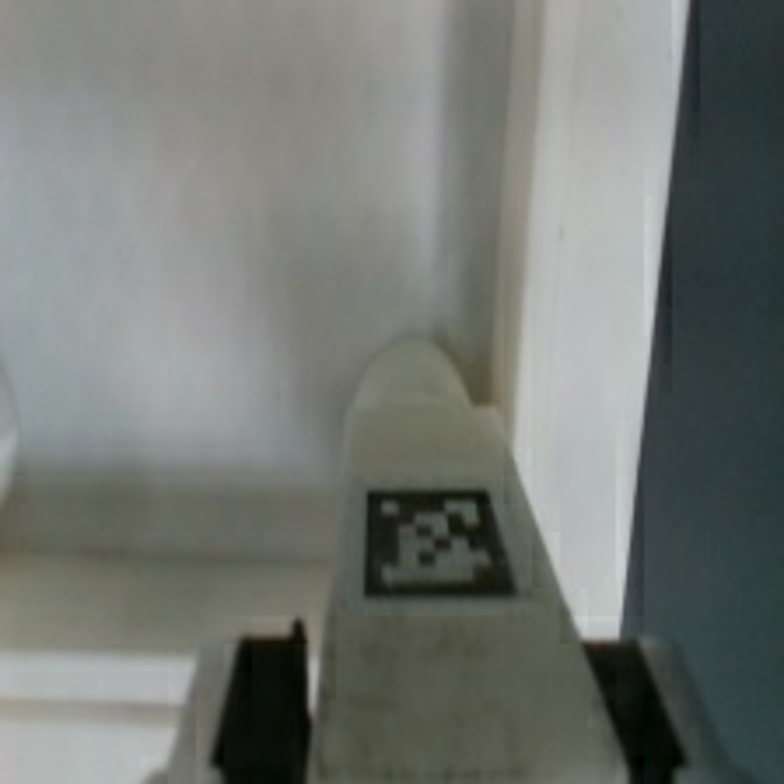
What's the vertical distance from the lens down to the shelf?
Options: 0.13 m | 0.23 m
0.13 m
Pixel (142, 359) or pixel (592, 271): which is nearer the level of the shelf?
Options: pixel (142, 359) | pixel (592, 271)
pixel (142, 359)
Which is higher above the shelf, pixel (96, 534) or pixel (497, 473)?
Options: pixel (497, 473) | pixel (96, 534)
pixel (497, 473)
